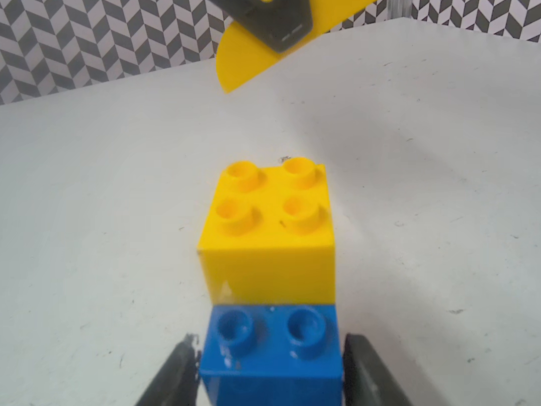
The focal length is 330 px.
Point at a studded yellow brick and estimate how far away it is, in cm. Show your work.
Position in the image: (266, 242)
Opposite edges: (202, 232), (333, 230)
Size in the image = sqrt((333 - 202)^2 + (232 - 230)^2) = 131 px
Physical size: about 3.0 cm
Distance = focal length * physical size / size in the image = 330 * 3.0 / 131 = 7.6 cm
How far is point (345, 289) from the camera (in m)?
0.146
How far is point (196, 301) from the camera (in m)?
0.151
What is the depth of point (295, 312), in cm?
7.9
